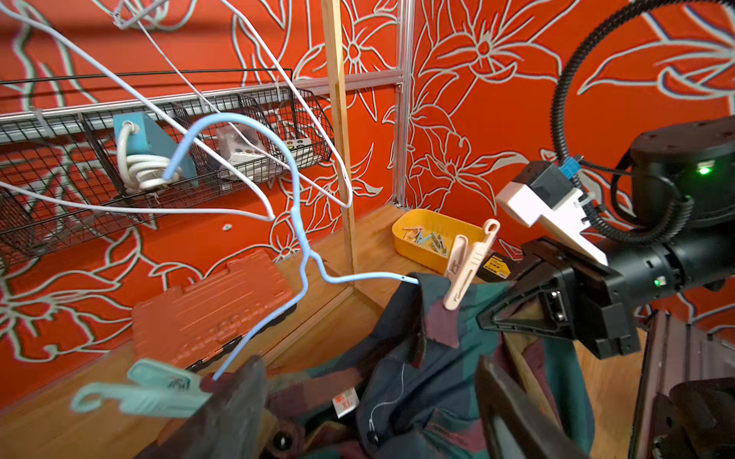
1. What's the straight-line gap from fingertip to the mint green clothespin located at x=142, y=391 in meters?
0.143 m
2. Estimate how far from the lens the pale pink clothespin located at x=469, y=264 is. Measure in meters.
0.206 m
